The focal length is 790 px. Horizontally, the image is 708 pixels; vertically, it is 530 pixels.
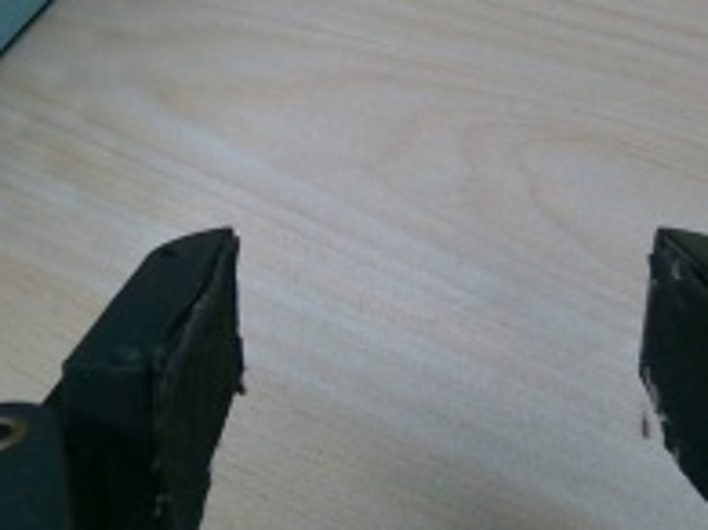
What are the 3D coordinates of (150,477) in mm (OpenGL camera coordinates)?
(-18, -18, -70)

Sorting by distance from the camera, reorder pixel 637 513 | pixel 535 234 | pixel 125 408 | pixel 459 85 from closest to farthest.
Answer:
pixel 125 408, pixel 637 513, pixel 535 234, pixel 459 85

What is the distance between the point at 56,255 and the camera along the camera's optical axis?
172 mm

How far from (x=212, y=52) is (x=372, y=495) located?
116 mm

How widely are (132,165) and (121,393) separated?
0.12m

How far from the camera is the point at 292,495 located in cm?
14.4

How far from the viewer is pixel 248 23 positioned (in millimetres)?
202

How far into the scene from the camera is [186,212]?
175 mm

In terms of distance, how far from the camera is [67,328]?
0.16 meters

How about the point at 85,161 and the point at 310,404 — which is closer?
the point at 310,404

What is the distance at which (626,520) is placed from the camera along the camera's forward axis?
0.449 ft

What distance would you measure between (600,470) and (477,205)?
0.06m

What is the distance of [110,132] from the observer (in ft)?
0.62

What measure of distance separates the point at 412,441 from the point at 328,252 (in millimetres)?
44

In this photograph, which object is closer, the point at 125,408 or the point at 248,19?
the point at 125,408

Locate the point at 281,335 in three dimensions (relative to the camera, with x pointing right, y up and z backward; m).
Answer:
(-0.014, -0.014, -0.159)

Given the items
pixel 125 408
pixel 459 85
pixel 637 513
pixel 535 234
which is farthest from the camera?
pixel 459 85

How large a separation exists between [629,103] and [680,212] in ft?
0.10

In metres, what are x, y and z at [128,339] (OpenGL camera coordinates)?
(-0.020, -0.007, -0.073)

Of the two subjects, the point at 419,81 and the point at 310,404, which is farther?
the point at 419,81

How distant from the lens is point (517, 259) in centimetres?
16.3

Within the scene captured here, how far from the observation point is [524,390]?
14.9 cm
